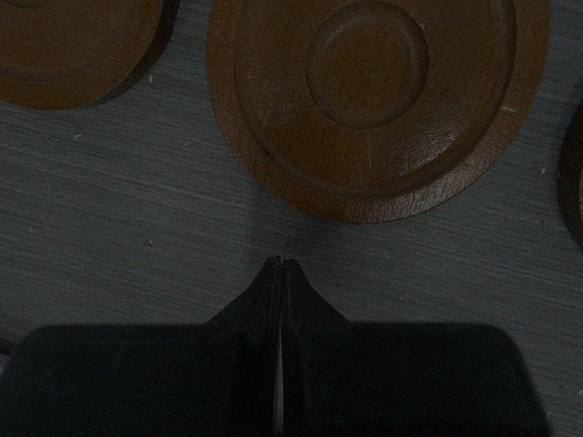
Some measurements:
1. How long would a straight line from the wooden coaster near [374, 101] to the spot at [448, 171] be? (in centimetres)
3.6
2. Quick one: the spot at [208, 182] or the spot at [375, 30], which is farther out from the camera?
spot at [208, 182]
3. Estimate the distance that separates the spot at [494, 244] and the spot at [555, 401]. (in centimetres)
8.8
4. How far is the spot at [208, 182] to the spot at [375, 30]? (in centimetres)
8.4
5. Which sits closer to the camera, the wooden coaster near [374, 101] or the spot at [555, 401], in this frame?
wooden coaster near [374, 101]
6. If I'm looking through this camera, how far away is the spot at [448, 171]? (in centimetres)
12.5
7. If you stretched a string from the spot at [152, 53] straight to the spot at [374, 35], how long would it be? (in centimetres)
7.8
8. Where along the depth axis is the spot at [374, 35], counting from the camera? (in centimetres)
11.6
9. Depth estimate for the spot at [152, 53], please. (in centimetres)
12.9
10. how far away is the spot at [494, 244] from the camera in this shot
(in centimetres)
14.3
